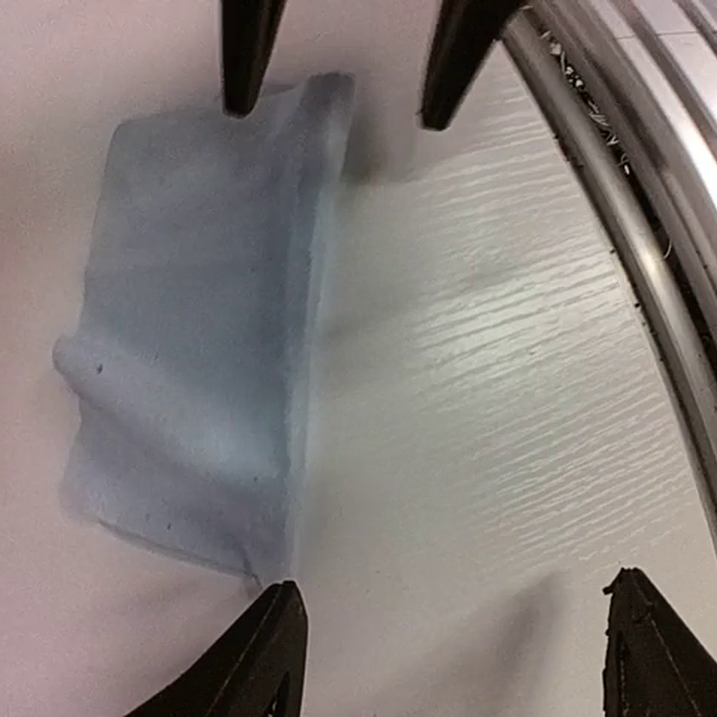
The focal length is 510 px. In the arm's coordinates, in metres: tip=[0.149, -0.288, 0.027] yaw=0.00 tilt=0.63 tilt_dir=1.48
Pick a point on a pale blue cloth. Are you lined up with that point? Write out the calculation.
Pale blue cloth: pixel (199, 344)
Going straight down, the gripper lands at: (429, 580)
Error right in the picture ≈ -0.060 m
Error up in the picture ≈ 0.059 m
Picture right, in the arm's axes = (cos(yaw), sin(yaw)) = (cos(0.00), sin(0.00)) = (1.000, 0.000)
Picture up, in the arm's axes = (-sin(yaw), cos(yaw)) = (0.000, 1.000)
Move = error right * picture right + error up * picture up = -0.060 * (1.000, 0.000) + 0.059 * (0.000, 1.000) = (-0.060, 0.059) m
Goal = tip + move = (0.149, -0.288) + (-0.060, 0.059) = (0.089, -0.229) m
Distance to move = sqrt((-0.060)^2 + 0.059^2) = 0.084 m
Lined up (within 0.02 m)? 0.084 >= 0.02, so no
